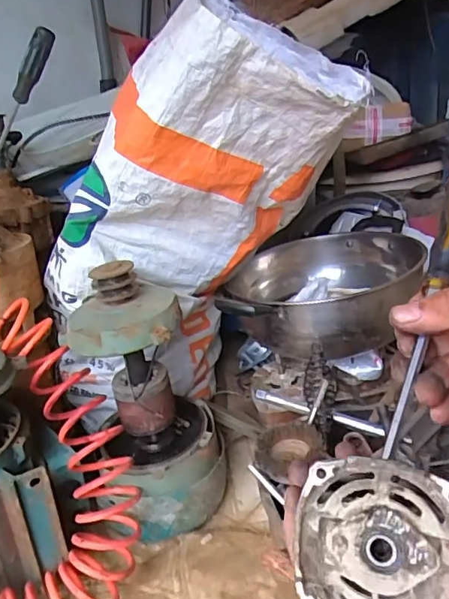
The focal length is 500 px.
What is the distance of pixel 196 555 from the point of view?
63.0 centimetres

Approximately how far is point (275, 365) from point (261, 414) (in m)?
0.088

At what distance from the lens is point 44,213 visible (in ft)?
3.348

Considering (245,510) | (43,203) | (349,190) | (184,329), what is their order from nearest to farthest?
(245,510) → (184,329) → (43,203) → (349,190)

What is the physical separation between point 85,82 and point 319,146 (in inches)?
48.71

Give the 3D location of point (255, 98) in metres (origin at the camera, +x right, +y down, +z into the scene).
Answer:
(0.034, -0.220, 0.530)

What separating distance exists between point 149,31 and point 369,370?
1559mm

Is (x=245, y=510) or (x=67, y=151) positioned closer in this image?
(x=245, y=510)

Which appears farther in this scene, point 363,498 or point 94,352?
point 94,352

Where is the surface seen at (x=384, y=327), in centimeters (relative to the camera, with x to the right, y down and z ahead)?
(23.7, 4.0, 75.6)

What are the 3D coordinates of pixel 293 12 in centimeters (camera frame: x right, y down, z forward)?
(26.9, -112.1, 187.2)

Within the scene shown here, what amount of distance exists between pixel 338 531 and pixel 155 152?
434 millimetres

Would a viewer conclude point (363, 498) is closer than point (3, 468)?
Yes

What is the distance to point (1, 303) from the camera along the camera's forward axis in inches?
26.27

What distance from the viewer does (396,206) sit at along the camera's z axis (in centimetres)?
102.0

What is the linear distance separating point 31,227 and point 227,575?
0.727 m

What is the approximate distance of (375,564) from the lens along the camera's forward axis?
0.232 m

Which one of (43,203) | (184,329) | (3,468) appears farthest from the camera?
(43,203)

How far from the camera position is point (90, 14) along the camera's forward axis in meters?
1.490

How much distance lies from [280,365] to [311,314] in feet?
0.575

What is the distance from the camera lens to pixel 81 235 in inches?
24.59

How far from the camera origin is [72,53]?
1485 millimetres

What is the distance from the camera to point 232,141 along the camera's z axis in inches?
22.41
